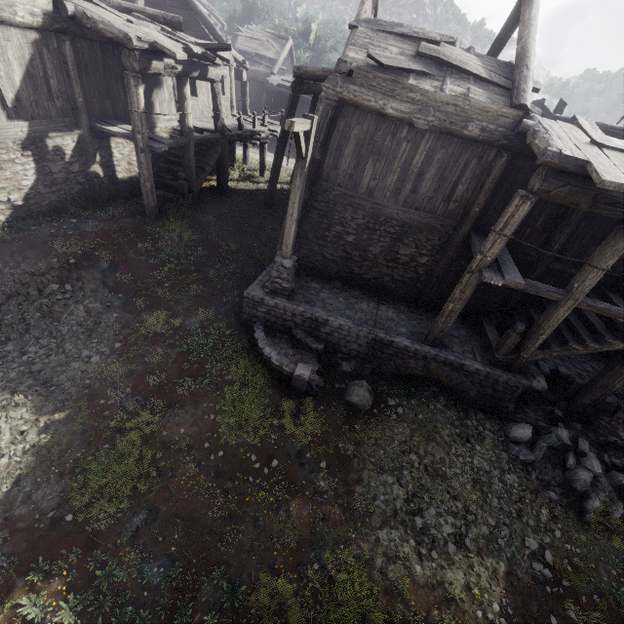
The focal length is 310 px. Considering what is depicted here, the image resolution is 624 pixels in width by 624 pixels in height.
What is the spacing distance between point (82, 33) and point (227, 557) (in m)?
14.3

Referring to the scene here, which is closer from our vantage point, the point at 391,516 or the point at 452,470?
the point at 391,516

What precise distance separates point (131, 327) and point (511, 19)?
15.4 metres

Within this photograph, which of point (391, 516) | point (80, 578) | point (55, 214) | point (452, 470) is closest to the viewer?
point (80, 578)

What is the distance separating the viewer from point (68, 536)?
571cm

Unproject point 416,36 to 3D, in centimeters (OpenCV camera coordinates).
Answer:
(288, -757, 858)

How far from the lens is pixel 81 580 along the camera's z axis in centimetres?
535

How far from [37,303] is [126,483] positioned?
18.8ft

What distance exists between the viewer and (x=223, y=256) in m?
12.0

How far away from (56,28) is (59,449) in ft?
36.2

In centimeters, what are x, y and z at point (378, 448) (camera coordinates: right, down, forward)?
(171, 348, 798)

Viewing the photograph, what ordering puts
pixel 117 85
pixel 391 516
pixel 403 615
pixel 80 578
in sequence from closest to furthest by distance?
pixel 80 578
pixel 403 615
pixel 391 516
pixel 117 85

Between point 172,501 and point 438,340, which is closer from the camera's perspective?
point 172,501

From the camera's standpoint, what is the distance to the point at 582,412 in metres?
9.15

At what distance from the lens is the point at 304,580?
5.83 m

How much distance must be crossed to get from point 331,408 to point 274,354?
2128 mm

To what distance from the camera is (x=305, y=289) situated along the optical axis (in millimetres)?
10344

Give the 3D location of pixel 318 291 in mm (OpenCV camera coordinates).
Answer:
(211, -699, 10406)

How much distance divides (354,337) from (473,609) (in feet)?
20.3

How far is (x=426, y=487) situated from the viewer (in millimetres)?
7531

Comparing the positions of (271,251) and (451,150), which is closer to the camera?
(451,150)

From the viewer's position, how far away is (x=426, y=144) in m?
8.41

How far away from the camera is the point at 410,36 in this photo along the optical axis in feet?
28.2
